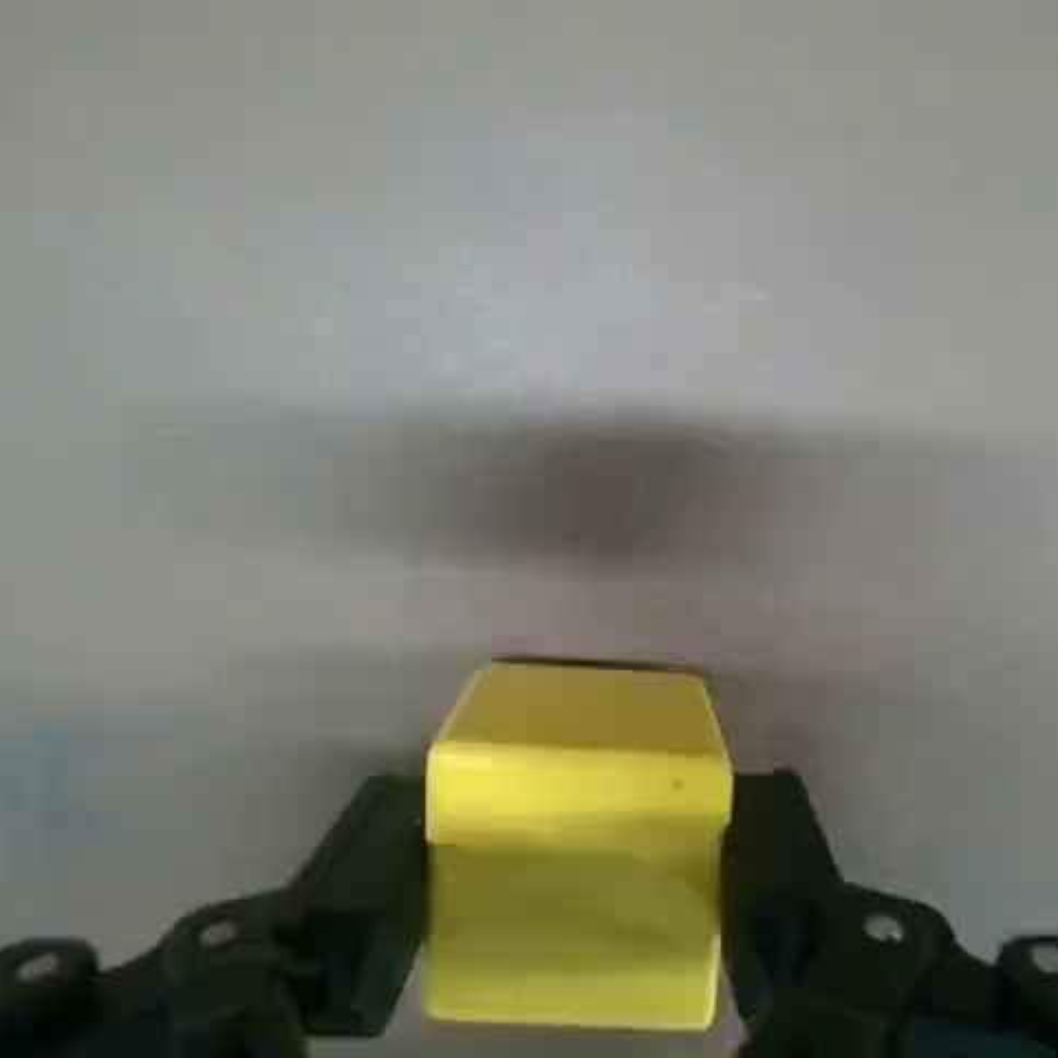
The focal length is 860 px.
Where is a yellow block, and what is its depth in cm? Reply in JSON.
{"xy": [576, 781], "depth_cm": 12.5}
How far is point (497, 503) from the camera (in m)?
0.186
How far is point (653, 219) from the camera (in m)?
0.179
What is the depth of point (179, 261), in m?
0.176
